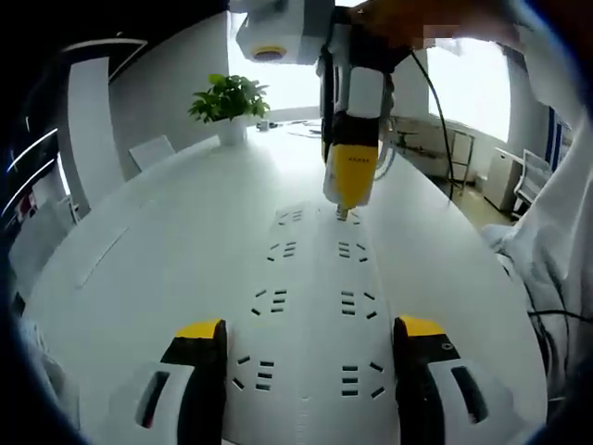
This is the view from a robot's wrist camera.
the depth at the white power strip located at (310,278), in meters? The depth is 0.122m.
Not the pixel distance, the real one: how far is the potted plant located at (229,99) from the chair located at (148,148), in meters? Roughly 0.869m.
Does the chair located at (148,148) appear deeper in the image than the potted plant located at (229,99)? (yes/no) yes
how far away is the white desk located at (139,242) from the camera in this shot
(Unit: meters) Its depth is about 0.221m.
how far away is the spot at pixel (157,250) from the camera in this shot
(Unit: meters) It's roughly 0.203m from the lens.
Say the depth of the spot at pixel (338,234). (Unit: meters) Depth: 0.158m.
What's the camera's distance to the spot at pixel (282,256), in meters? Depth: 0.143m.
